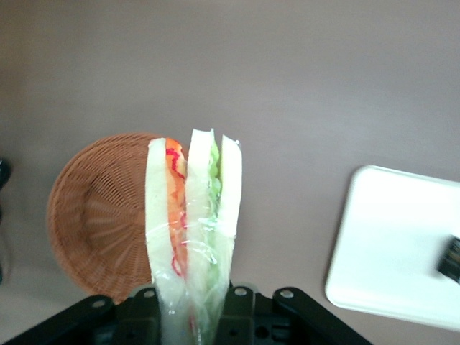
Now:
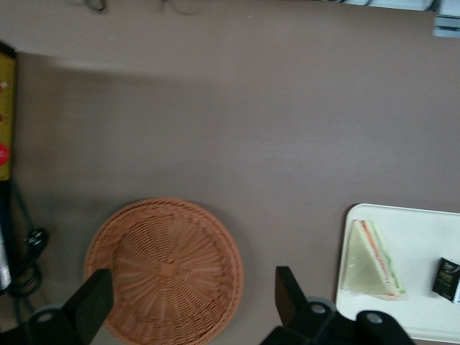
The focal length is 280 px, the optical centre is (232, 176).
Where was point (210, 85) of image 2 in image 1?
[212, 10]
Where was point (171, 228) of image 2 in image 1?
hidden
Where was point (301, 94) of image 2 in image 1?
[316, 32]
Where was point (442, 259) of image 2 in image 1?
[451, 237]
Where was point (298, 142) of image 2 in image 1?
[307, 88]
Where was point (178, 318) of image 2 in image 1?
hidden
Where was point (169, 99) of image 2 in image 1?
[163, 22]
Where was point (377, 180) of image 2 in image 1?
[391, 141]
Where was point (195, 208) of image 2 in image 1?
hidden
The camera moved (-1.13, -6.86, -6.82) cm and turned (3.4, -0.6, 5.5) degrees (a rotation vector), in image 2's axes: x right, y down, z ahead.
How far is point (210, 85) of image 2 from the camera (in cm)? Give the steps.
Same point in image 1: (212, 10)
Lens distortion: small
Corrected for the turn = (212, 10) rotated by (-3.4, 0.6, -5.5) degrees = (201, 34)
Shift in y = 34 - 85 = -51 px
Pixels from centre = 34 - 176 = -142 px
Depth = (focal length · move down - pixels from centre · move ahead) / shift = (280 · (-6.86) - (-142) · (-6.82)) / (-51) = (-1920.8 - 968.44) / (-51) = -2889.24 / (-51) = 56.7 cm
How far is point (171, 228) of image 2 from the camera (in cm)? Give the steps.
Same point in image 1: hidden, so can't triangulate
Estimated depth ≈ 55.2 cm
